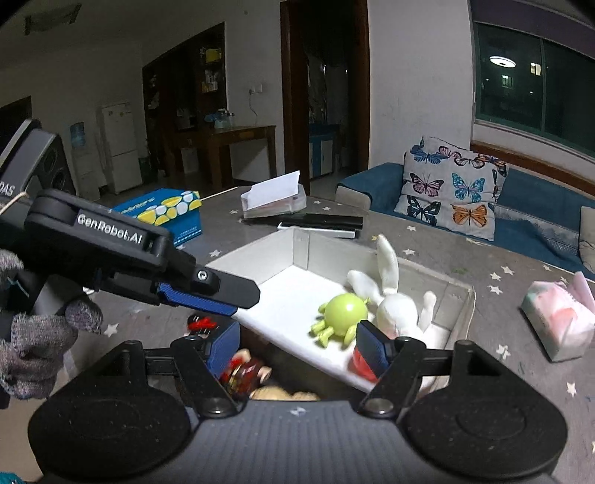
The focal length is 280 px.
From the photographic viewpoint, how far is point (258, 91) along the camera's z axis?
241.2 cm

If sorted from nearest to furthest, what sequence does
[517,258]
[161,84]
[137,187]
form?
1. [517,258]
2. [161,84]
3. [137,187]

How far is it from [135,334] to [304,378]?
0.816ft

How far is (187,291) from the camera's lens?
0.484 feet

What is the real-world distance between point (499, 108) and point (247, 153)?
2.577m

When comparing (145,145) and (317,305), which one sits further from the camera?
(145,145)

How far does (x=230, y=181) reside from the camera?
2955 millimetres

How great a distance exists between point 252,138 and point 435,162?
161.7 centimetres

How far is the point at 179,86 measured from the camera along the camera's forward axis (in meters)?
3.346

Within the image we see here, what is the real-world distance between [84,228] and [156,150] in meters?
4.654

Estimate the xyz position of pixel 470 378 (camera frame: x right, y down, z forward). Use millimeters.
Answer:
(47, 33, 59)

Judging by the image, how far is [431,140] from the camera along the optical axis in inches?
61.44

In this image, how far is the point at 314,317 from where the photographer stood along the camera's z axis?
0.350m

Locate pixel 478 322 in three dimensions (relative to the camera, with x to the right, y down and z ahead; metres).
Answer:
(0.255, 0.090, 0.321)

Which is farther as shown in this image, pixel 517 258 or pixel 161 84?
pixel 161 84

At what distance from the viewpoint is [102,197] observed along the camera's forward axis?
359.0cm

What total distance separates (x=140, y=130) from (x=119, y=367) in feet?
16.219

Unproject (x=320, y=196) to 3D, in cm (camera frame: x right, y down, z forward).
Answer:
(24.8, -65.5, 289.2)

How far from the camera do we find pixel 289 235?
430 millimetres

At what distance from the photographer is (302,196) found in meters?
0.604

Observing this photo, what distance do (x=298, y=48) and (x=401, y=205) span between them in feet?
6.218

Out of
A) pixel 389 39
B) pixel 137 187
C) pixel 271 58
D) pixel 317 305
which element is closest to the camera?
pixel 317 305

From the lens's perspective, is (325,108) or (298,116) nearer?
(298,116)
